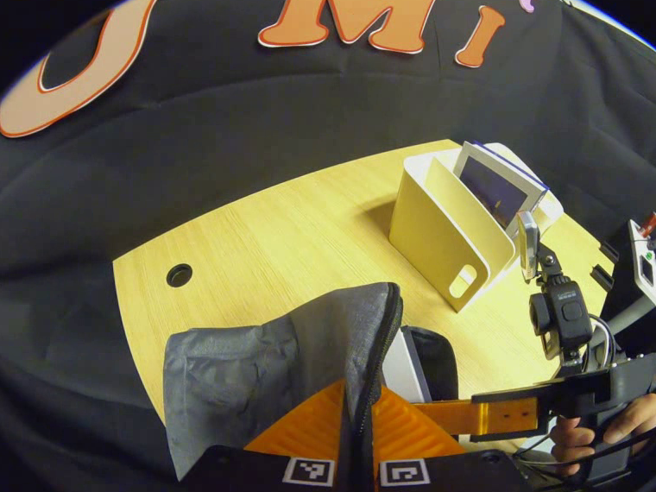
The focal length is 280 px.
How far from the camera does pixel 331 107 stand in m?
0.521

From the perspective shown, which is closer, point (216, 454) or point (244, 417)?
point (216, 454)

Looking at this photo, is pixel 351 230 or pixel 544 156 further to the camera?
pixel 544 156

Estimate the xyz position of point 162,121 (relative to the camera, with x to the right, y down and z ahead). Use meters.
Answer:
(-0.273, -0.241, 0.350)

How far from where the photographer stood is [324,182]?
664 mm

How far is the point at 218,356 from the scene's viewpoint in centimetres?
34.0

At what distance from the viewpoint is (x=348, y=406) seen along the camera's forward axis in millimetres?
99

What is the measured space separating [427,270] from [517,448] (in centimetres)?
40.4

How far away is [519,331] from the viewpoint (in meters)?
0.408

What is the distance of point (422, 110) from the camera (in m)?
0.648

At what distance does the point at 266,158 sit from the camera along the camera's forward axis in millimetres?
556

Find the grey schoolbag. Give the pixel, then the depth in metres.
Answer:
[268, 365], 0.337 metres

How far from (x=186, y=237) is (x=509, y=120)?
1.247 meters

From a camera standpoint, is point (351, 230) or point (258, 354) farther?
point (351, 230)

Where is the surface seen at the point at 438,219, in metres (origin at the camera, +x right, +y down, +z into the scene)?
(0.165, -0.048, 0.391)

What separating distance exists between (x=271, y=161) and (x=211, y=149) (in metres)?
0.149

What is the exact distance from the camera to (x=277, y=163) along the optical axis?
58.7cm

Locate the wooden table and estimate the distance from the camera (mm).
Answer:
(285,236), 539 mm

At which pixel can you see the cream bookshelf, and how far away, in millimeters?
(444, 227), 387 millimeters

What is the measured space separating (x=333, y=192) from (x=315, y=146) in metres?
0.134
